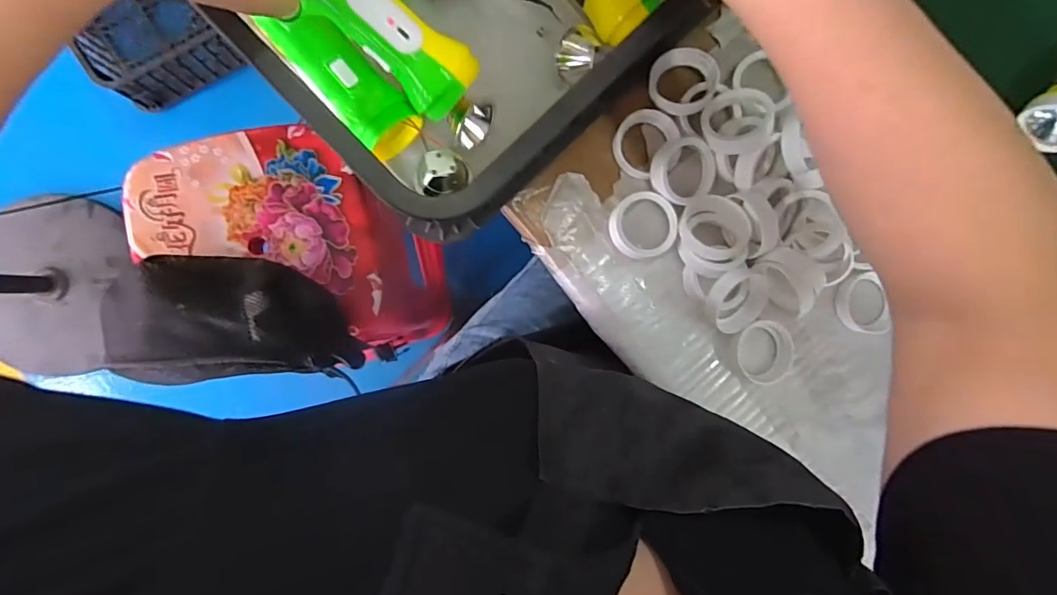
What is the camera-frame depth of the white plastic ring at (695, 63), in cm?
42.3
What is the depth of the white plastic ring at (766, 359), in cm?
44.2
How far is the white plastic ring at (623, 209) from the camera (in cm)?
42.4
